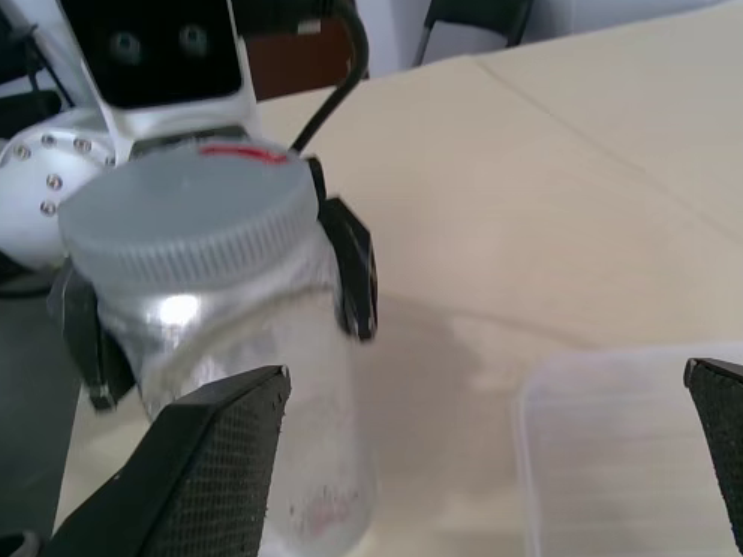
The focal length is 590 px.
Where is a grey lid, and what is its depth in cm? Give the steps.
Location: (195, 213)
Endpoints: (63, 237), (315, 195)
Size in pixels = sqrt((315 - 63)^2 + (237 - 195)^2) = 255 px
Real size ≈ 5.0 cm
Distance = focal length * real size / size in pixels = 590 * 5.0 / 255 = 11.6 cm
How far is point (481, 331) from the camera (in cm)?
32.2
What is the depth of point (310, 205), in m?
0.127
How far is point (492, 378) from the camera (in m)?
0.293
